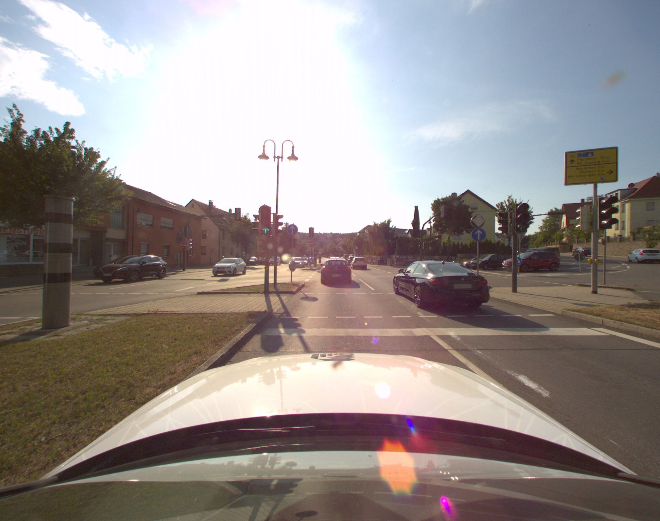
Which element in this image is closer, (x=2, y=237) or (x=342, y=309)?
(x=342, y=309)

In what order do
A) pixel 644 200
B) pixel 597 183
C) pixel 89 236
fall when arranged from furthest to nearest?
pixel 644 200 > pixel 89 236 > pixel 597 183

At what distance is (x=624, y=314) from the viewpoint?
236 inches

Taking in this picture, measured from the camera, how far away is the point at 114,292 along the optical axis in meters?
11.2

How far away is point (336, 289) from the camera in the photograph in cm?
1238

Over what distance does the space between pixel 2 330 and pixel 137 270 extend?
517 inches

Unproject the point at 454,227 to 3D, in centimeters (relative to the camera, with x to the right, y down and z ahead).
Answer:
(1579, -421, 3342)

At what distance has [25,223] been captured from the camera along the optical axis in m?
13.7

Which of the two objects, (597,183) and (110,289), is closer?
(597,183)

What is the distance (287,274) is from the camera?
23525 millimetres

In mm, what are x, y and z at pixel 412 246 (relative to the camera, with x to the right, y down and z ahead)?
(12174, -2117, 38986)

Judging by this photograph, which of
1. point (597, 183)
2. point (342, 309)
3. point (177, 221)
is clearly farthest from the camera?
point (177, 221)

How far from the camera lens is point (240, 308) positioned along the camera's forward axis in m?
7.76

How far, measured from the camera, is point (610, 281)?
13.7 meters

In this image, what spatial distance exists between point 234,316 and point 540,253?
25420 mm

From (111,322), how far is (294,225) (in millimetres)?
9945

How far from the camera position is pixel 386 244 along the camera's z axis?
146 ft

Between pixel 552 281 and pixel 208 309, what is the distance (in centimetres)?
1671

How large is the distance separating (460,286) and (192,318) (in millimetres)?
6543

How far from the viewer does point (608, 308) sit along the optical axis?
662 centimetres

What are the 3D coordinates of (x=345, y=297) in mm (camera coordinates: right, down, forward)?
(577, 1332, 9789)

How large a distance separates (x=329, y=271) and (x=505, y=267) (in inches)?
689

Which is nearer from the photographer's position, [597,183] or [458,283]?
[458,283]
